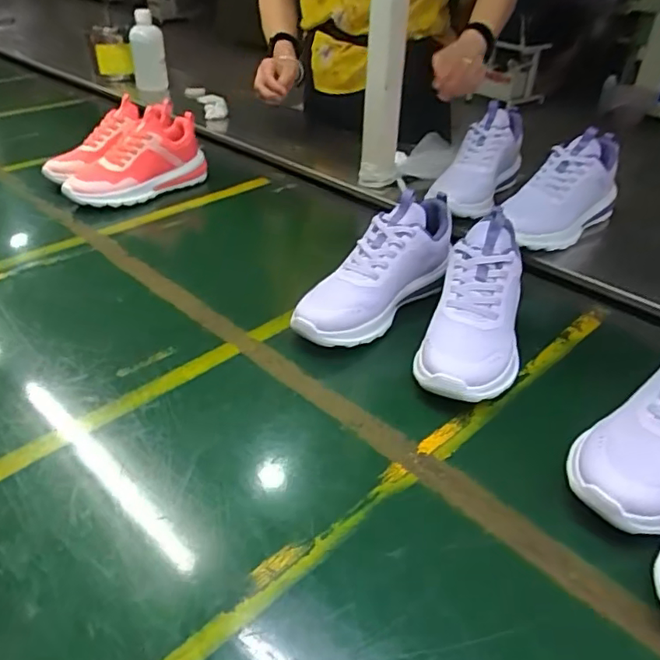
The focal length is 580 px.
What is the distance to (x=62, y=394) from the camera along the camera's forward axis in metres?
0.578

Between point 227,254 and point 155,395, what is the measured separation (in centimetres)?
68.0

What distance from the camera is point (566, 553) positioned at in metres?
0.445

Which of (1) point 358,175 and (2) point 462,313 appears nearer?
(2) point 462,313

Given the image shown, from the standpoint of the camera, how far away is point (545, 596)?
418mm

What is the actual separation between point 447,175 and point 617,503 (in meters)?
0.585

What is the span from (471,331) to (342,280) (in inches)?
6.23

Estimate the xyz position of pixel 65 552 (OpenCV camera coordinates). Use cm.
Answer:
(-20.0, 16.8, 44.0)

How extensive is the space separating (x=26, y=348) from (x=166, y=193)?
415 mm

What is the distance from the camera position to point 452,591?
0.418m

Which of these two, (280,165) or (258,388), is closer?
(258,388)

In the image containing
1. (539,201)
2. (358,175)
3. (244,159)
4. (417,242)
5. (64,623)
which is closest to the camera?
(64,623)

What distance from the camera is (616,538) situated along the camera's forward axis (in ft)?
1.503

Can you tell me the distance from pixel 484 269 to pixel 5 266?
0.632 m

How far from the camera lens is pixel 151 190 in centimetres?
95.1

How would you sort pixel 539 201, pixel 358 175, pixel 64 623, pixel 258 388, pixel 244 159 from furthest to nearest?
pixel 244 159 > pixel 358 175 > pixel 539 201 > pixel 258 388 > pixel 64 623

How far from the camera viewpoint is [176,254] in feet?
3.890

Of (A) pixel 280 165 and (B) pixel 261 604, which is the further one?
(A) pixel 280 165

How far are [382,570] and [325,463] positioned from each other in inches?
4.17

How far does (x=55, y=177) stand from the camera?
3.114 ft

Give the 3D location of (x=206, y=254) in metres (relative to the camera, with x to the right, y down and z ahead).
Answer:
(-0.255, -0.155, 1.201)

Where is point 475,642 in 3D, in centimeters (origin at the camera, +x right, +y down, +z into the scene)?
(9.8, 21.0, 39.0)

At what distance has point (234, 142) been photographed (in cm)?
114.5
